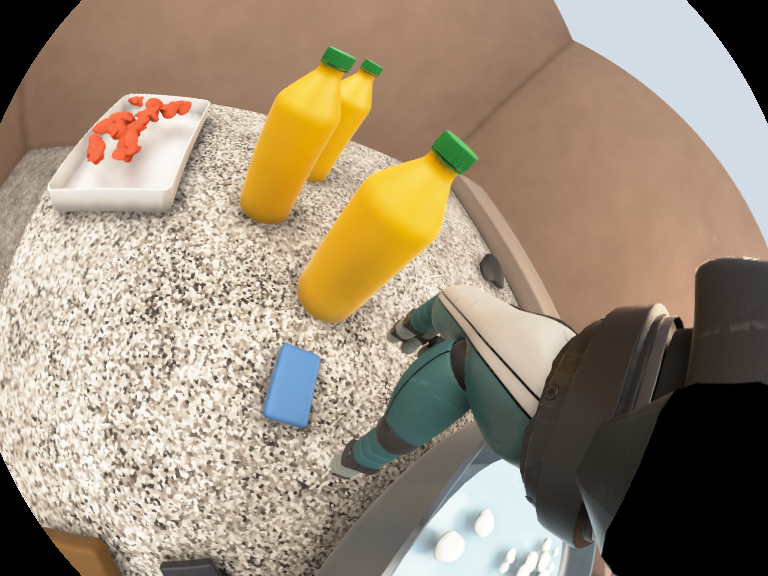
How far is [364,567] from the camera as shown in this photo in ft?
0.301

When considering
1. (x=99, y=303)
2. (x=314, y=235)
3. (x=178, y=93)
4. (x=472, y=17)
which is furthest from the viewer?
(x=472, y=17)

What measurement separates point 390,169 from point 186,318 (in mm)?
271

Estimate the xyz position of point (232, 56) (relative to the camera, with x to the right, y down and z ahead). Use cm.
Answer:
(-80.3, -122.7, 74.8)

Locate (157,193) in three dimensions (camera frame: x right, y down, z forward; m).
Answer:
(-0.298, -0.124, 0.219)

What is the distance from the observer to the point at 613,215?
40.51 inches

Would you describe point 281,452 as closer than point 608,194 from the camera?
Yes

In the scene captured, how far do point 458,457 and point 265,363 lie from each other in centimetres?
22.5

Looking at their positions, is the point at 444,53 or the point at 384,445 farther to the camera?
the point at 444,53

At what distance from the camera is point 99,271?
161 millimetres

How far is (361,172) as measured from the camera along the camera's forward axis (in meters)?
0.628

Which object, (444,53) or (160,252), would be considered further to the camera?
(444,53)

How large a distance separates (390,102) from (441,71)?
428 mm

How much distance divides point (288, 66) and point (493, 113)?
63.05 inches

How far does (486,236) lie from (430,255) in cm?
43.4

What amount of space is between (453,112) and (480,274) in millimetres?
1575

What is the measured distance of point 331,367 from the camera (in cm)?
30.8

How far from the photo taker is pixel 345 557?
0.107 m

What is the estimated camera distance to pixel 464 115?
1608mm

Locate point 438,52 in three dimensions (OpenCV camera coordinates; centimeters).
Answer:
(34.7, -150.2, 107.9)

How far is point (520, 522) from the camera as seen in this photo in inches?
8.77

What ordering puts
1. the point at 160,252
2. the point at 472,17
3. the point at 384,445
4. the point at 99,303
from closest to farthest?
the point at 384,445, the point at 99,303, the point at 160,252, the point at 472,17

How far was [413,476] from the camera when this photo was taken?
0.179 meters
